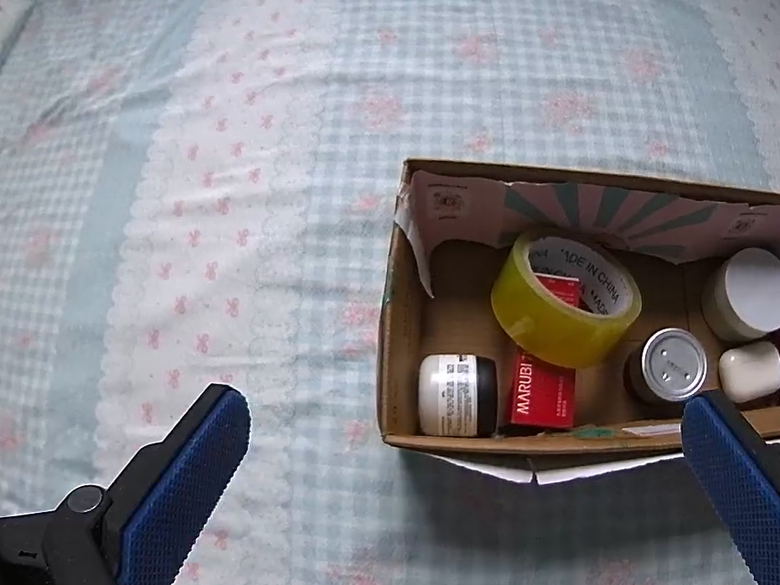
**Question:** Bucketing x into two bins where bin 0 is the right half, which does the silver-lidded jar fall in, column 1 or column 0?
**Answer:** column 0

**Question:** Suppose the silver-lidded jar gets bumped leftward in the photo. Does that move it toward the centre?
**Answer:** yes

